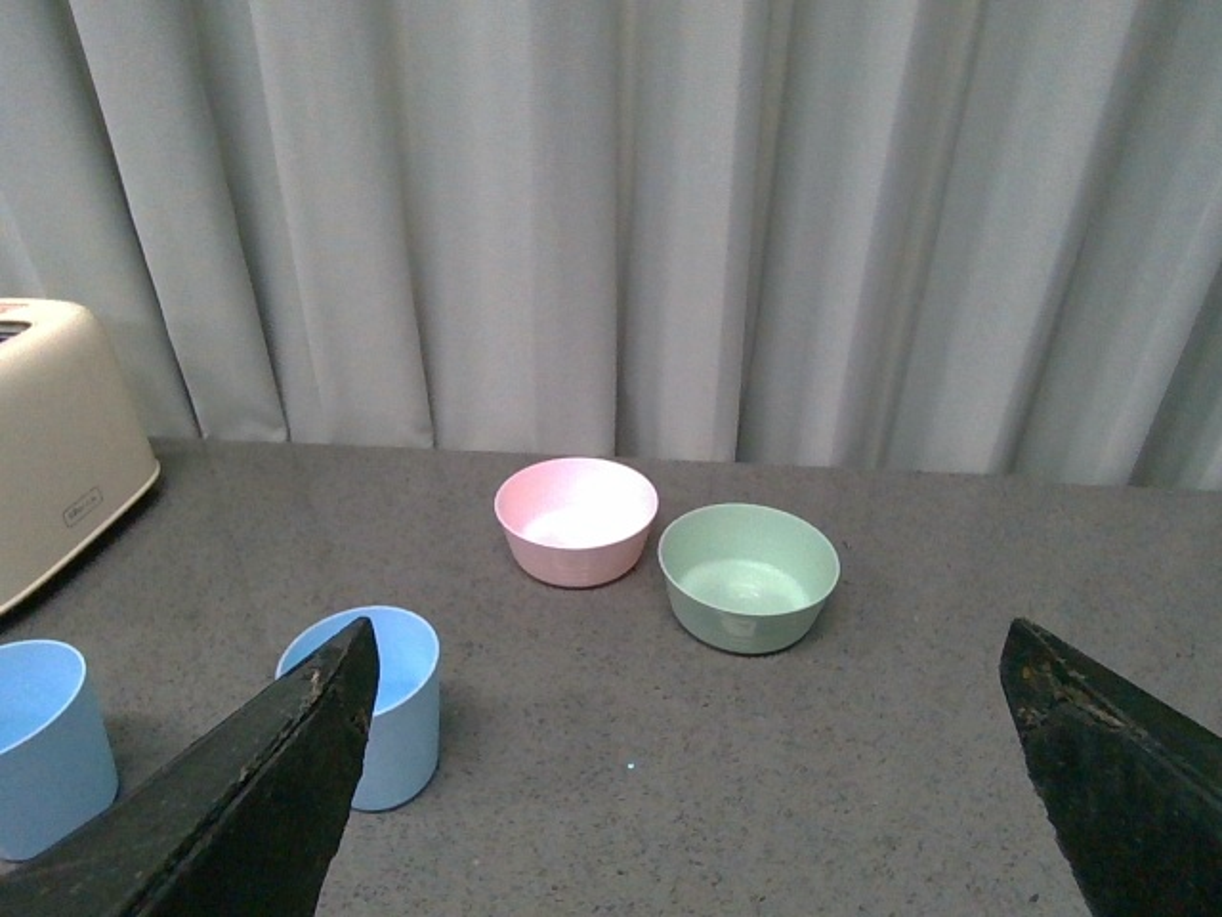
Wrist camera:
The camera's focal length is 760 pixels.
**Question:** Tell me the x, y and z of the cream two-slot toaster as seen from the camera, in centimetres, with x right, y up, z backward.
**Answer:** (-38.9, 0.3, -55.0)

